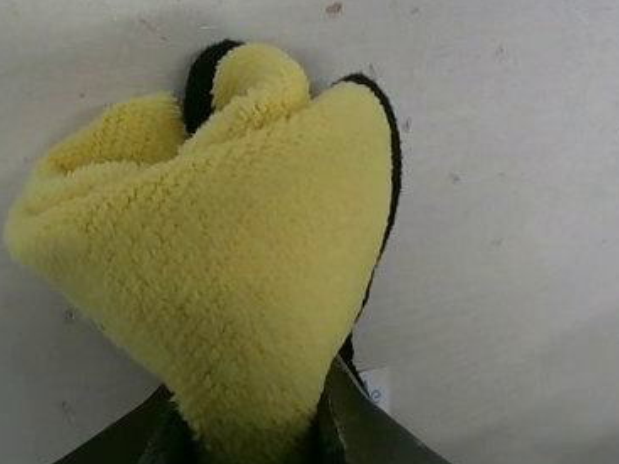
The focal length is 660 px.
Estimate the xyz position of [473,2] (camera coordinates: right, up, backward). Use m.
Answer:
(0.037, 0.052, -0.151)

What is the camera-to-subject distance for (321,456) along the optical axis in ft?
0.34

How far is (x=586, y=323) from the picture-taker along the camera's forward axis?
19.8 centimetres

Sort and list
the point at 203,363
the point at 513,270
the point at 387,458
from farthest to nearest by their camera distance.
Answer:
the point at 513,270 → the point at 203,363 → the point at 387,458

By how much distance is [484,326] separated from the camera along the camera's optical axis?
18.2 centimetres

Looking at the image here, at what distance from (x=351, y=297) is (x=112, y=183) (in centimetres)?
4.6

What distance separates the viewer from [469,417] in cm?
19.0

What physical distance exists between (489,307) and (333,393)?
84 mm

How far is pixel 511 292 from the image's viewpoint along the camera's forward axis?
182mm

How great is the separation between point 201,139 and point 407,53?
60 mm

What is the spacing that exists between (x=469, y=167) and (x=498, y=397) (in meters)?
0.07

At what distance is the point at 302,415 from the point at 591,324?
12.5cm

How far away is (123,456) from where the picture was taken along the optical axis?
84 mm

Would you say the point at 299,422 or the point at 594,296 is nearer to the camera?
the point at 299,422

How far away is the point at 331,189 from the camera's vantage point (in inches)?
4.45

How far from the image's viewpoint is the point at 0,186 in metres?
0.12

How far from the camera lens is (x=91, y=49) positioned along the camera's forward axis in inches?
4.79

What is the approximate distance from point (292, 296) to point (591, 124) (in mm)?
110

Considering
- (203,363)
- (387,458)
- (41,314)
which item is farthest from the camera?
(41,314)

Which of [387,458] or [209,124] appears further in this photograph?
[209,124]

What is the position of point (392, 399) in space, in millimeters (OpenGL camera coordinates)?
(22, -45, -176)

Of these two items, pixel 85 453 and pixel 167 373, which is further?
pixel 167 373

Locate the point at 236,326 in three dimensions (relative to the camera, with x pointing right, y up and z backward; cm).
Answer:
(-1.2, -1.5, -10.5)
